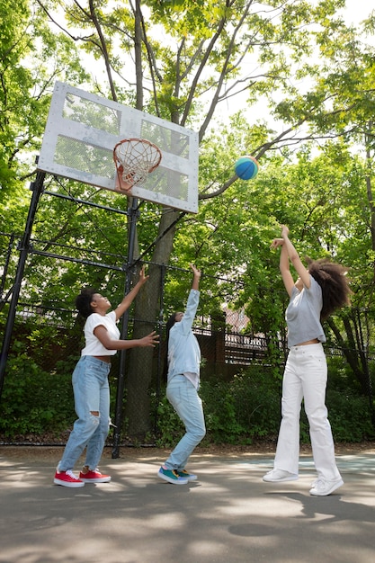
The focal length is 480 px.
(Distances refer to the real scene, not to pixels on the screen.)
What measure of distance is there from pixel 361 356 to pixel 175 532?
13.5 m

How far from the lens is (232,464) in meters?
7.07

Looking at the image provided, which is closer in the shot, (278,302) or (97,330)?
(97,330)

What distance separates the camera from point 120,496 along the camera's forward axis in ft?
12.4

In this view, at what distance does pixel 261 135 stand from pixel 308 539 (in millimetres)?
11514

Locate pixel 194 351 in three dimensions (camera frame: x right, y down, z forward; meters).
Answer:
(0.07, 0.71, 4.84)

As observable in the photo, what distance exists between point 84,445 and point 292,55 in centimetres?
1161

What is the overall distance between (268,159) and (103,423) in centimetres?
1523

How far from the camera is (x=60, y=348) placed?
11320mm

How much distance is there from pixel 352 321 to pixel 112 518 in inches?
607

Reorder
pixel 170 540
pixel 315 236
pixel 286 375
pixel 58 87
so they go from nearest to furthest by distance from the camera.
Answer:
1. pixel 170 540
2. pixel 286 375
3. pixel 58 87
4. pixel 315 236

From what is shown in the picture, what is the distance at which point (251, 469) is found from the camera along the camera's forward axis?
6277 millimetres

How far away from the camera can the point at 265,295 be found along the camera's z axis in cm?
1296

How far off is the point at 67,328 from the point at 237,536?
357 inches

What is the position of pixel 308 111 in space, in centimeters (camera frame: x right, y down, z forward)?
(295, -417, 1170)

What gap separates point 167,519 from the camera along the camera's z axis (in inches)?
115

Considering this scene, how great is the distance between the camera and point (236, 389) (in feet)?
39.1

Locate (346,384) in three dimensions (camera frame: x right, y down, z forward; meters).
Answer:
(5.33, 3.45, 16.02)

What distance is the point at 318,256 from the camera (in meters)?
14.3

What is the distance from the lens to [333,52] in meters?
11.8

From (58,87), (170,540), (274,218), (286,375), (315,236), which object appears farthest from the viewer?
(315,236)

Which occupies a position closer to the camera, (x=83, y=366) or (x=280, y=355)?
(x=83, y=366)
